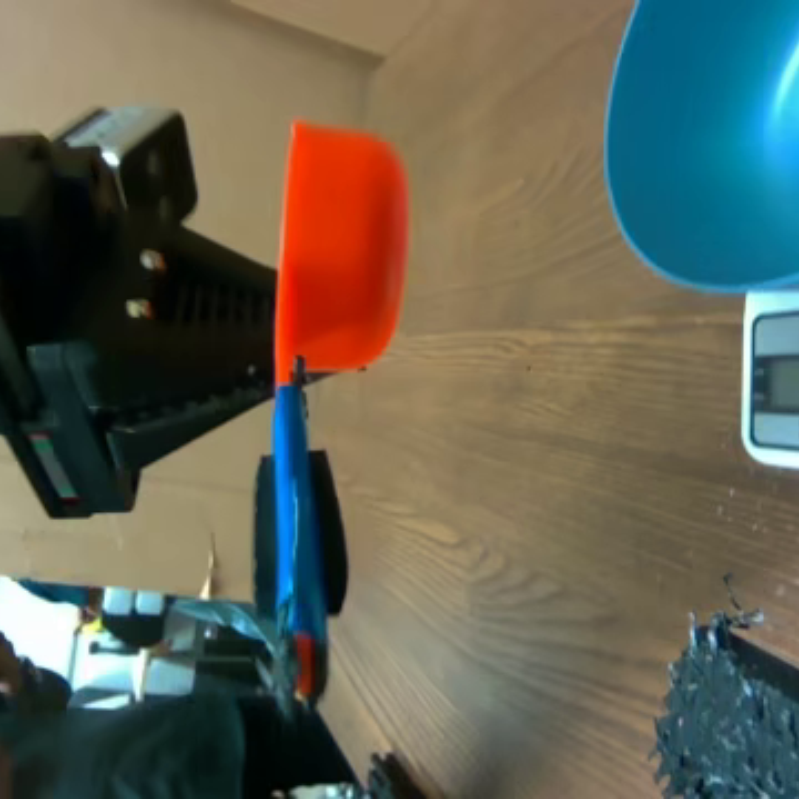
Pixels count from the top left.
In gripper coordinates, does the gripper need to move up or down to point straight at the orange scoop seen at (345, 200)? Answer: up
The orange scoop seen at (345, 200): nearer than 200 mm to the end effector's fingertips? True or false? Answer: true
